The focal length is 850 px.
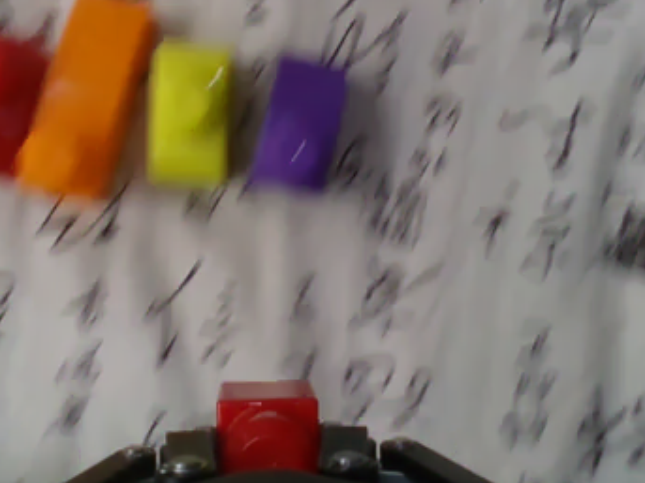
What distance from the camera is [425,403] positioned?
395 mm

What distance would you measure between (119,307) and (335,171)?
11.6cm

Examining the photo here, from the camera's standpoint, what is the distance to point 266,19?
0.384m

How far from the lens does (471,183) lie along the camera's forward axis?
15.51 inches

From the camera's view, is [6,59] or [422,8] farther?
[422,8]

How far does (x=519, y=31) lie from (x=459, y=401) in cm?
17.2

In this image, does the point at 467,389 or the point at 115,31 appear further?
the point at 467,389

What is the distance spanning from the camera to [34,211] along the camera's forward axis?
37.8 cm

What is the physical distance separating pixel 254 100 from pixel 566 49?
0.145 meters

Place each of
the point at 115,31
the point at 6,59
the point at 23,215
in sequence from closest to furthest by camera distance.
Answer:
1. the point at 6,59
2. the point at 115,31
3. the point at 23,215

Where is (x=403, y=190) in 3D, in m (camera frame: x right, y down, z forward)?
(0.037, -0.023, 0.392)

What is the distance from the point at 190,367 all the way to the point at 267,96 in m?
0.128

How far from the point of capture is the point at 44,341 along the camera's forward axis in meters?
0.380

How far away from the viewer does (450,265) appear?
0.395 m

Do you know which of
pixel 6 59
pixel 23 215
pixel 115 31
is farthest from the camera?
pixel 23 215

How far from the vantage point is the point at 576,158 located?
0.396 m

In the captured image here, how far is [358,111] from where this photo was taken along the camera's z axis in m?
0.389

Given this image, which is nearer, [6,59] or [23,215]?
[6,59]

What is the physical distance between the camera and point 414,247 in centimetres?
39.3

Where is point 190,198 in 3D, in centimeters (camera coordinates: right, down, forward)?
(-6.0, -2.0, 38.4)

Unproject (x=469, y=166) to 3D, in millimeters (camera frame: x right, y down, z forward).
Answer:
(67, -35, 394)

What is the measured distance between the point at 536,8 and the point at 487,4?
0.073 ft

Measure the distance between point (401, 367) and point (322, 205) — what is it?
0.082 meters
